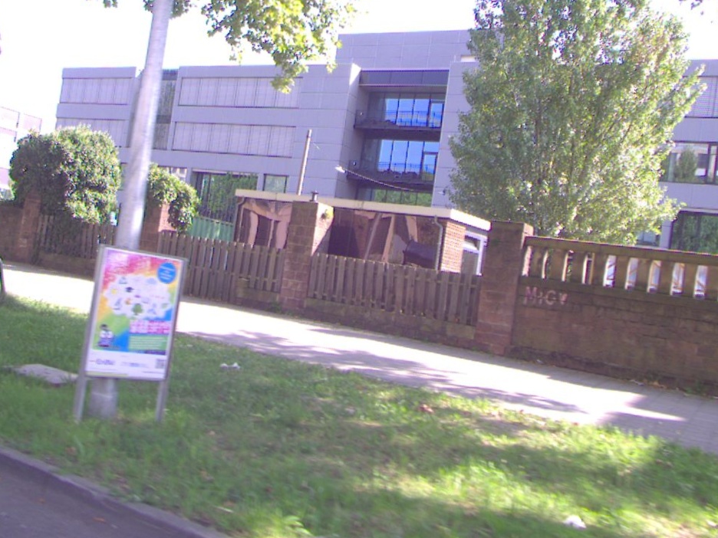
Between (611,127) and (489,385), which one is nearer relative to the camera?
(489,385)

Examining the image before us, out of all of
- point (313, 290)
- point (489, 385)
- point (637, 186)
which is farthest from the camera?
point (637, 186)

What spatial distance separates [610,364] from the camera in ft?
46.7

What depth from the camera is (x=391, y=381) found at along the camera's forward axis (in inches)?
382

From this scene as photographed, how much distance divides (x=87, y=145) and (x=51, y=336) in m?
14.1

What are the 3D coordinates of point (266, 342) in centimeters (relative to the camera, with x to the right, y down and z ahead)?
(-147, 111, 1193)

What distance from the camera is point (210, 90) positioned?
62.5 meters

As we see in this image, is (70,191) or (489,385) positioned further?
(70,191)

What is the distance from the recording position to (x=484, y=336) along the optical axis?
1527 cm

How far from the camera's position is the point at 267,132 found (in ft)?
196

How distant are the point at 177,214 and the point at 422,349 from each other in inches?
345

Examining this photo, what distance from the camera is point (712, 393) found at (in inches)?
528

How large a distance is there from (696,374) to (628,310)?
1.49 m

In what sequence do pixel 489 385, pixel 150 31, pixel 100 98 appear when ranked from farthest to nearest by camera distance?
pixel 100 98
pixel 489 385
pixel 150 31

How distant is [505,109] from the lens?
26.1 metres

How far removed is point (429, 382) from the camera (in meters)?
9.83

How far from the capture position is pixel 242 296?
58.9ft

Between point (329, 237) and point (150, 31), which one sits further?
point (329, 237)

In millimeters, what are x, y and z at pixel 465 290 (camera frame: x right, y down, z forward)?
(2124, 425, 15560)

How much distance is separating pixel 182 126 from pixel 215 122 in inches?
146

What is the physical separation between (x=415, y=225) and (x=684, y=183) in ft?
111

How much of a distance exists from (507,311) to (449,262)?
267 centimetres

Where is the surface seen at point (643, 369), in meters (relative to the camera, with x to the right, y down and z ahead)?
(5.06, 1.73, 13.98)
